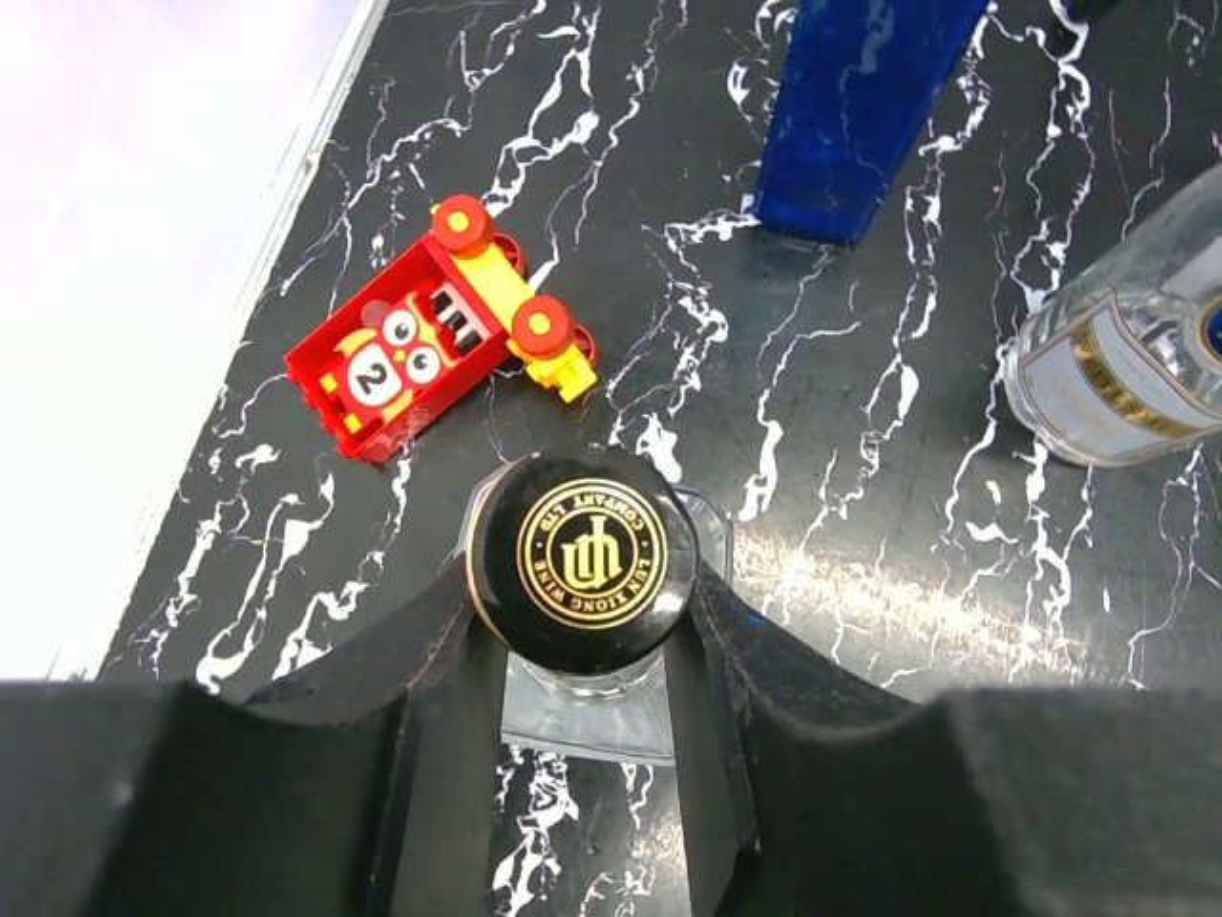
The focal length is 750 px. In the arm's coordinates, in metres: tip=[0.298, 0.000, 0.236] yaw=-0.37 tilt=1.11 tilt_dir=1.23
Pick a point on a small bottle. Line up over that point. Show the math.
Small bottle: at (585, 554)
Where the gripper would land: (587, 555)
Offset right in the image ≈ 0.002 m
Offset up in the image ≈ -0.003 m
Image right, in the arm's axes = (cos(yaw), sin(yaw)) = (cos(-0.37), sin(-0.37)) = (0.932, -0.362)
Image up, in the arm's axes = (-sin(yaw), cos(yaw)) = (0.362, 0.932)
Move = offset right · image right + offset up · image up = 0.002 · (0.932, -0.362) + (-0.003) · (0.362, 0.932) = (0.001, -0.004) m
Goal = tip + move = (0.298, 0.000) + (0.001, -0.004) = (0.299, -0.004) m
Distance to move = √(0.001² + (-0.004)²) = 0.004 m
Lined up to begin with (within 0.02 m)? 0.004 < 0.02, so yes
